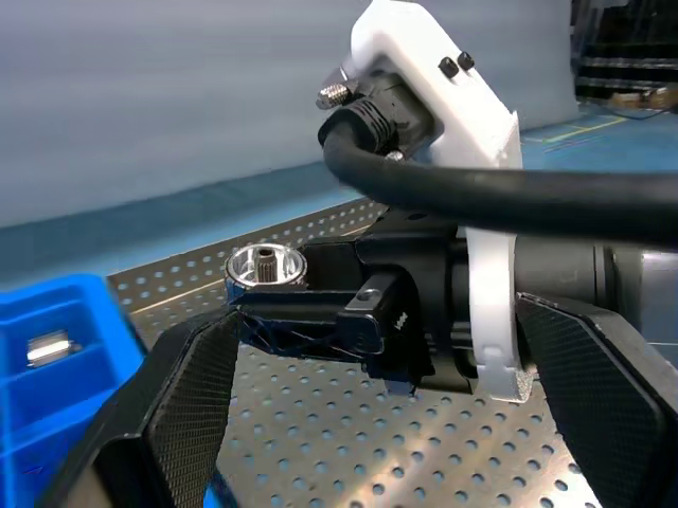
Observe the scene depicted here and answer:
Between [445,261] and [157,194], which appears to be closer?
[445,261]

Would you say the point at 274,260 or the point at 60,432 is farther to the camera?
the point at 60,432

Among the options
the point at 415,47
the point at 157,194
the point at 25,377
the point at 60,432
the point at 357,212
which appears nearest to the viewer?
the point at 415,47

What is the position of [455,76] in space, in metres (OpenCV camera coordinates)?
(0.029, -0.045, 0.102)

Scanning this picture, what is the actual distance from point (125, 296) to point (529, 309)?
1.170ft

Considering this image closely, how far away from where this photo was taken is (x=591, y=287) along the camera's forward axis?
0.108 metres

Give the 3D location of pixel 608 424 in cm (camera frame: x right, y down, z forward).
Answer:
(4.5, 2.8, 7.0)

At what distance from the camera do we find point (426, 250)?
116 mm

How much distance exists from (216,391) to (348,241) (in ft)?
0.236

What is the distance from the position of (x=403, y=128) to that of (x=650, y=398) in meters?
0.071

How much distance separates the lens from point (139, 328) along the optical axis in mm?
349

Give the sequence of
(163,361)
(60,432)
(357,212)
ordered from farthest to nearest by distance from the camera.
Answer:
(357,212) → (60,432) → (163,361)

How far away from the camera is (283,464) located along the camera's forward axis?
0.796 ft

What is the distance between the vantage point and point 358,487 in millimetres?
227

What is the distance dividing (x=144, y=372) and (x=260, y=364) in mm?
250

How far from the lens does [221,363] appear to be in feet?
0.295

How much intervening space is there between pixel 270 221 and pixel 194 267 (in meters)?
0.149

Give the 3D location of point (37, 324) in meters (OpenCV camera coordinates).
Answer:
(-0.213, 0.046, 0.292)

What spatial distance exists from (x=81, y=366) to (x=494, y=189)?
0.936 ft

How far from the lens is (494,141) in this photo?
0.101 m

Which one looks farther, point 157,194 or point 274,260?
point 157,194

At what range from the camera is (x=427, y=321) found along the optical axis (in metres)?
0.117

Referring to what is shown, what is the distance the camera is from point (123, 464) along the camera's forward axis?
0.197 ft
